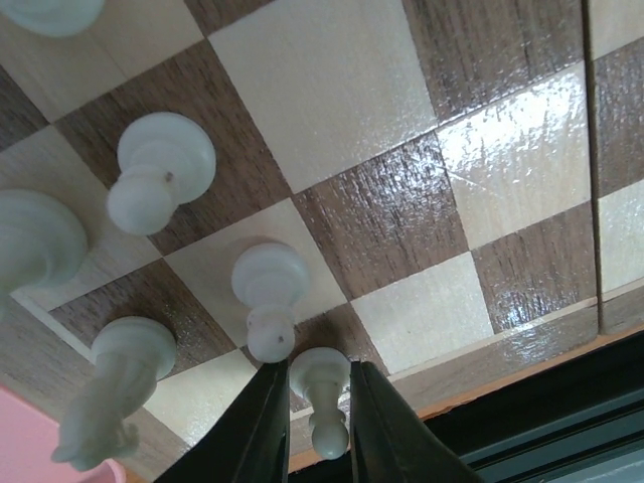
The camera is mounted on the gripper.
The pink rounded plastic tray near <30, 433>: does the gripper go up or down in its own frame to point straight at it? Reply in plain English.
To aim directly at the pink rounded plastic tray near <30, 433>, the end effector must shift, in its own frame, down.
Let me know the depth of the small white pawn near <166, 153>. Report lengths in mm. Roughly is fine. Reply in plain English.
The depth of the small white pawn near <166, 153> is 61 mm.
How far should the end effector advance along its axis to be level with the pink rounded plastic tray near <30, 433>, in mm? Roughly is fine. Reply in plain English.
The axial distance from the jaws to the pink rounded plastic tray is 22 mm.
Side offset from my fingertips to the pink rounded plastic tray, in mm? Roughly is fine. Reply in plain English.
The off-center distance of the pink rounded plastic tray from the gripper centerline is 100 mm left.
